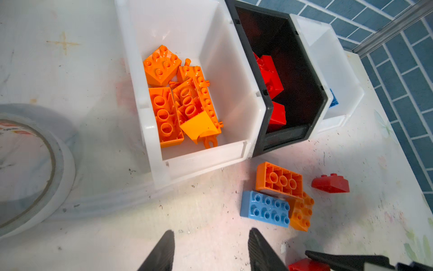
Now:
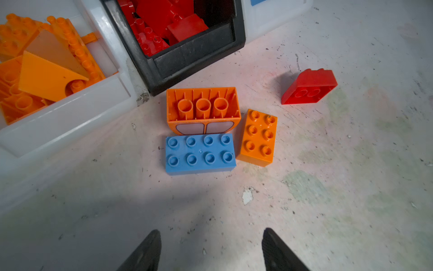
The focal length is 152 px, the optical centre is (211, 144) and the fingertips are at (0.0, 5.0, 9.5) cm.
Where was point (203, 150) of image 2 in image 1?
[272, 210]
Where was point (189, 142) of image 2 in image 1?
[267, 201]
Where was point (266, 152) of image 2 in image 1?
[306, 223]
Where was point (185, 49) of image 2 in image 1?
[280, 136]
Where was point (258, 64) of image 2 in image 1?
[302, 150]
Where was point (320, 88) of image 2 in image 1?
[339, 189]
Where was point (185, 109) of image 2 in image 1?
[273, 180]
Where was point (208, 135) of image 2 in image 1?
[277, 200]
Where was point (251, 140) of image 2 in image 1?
[299, 212]
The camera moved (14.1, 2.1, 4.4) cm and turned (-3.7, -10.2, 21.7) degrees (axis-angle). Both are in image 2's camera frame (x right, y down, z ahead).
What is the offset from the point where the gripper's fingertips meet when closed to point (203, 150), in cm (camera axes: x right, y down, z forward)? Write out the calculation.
In image 1: (272, 210)
Lens distortion: small
With the camera's turn undone = (272, 210) rotated by (3.7, 10.2, -21.7) degrees = (325, 171)
Disparity in x = 325 - 203 = 122 px
Pixels from centre = 325 - 211 = 114 px
Depth = (focal length × move right - pixels from centre × move ahead) / disparity = (152 × 14.1 - 114 × 4.4) / 122 = (2143.2 - 501.6) / 122 = 1641.6 / 122 = 13.5 cm
Right of the camera = (x - centre x) × depth / focal length = (203 - 211) × 13.5 / 152 = -0.7 cm
Down from the camera = (y - centre y) × depth / focal length = (150 - 144) × 13.5 / 152 = 0.5 cm
From the fingertips = (right, down, depth) - fingertips = (-0.7, 0.5, 13.5) - (0.0, 5.0, 9.5) = (-0.7, -4.5, 4.0) cm
Between the fingers? no
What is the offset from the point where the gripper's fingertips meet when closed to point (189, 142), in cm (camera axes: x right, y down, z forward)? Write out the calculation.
In image 1: (267, 201)
Lens distortion: small
With the camera's turn undone = (267, 201) rotated by (3.7, 10.2, -21.7) degrees = (316, 163)
Disparity in x = 316 - 189 = 127 px
Pixels from centre = 316 - 211 = 105 px
Depth = (focal length × move right - pixels from centre × move ahead) / disparity = (152 × 14.1 - 105 × 4.4) / 127 = (2143.2 - 462) / 127 = 1681.2 / 127 = 13.2 cm
Right of the camera = (x - centre x) × depth / focal length = (189 - 211) × 13.2 / 152 = -1.9 cm
Down from the camera = (y - centre y) × depth / focal length = (142 - 144) × 13.2 / 152 = -0.2 cm
From the fingertips = (right, down, depth) - fingertips = (-1.9, -0.2, 13.2) - (0.0, 5.0, 9.5) = (-1.9, -5.2, 3.7) cm
Between the fingers? no
